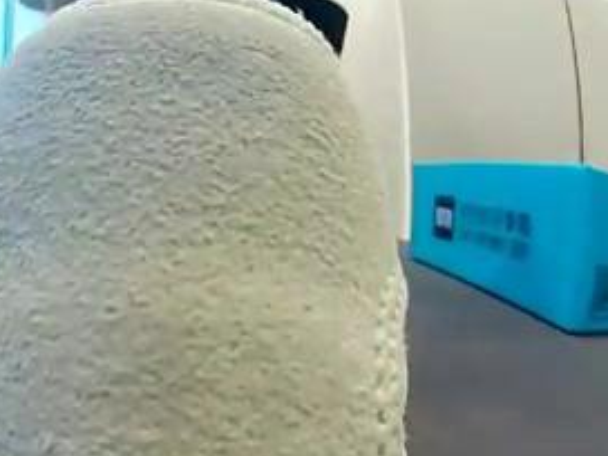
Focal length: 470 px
How far from the surface at (390,155) is the surface at (448,425)?
[1] 333 centimeters
[2] 178 centimeters
2
What's the range from the camera to the surface at (363,90)?
[1] 401 centimeters
[2] 270 centimeters
[3] 595 centimeters
[4] 182 centimeters
4
what is distance of the surface at (399,119) to the camera
[1] 447 centimeters
[2] 194 centimeters
[3] 294 centimeters
2
I'd like the distance from the camera to the surface at (401,3).
[1] 192 centimeters
[2] 113 centimeters
[3] 67 centimeters
1
How much more distant than the surface at (448,425) is the surface at (390,155)?
[1] 90 centimeters
[2] 171 centimeters
[3] 47 centimeters
[4] 25 centimeters
2
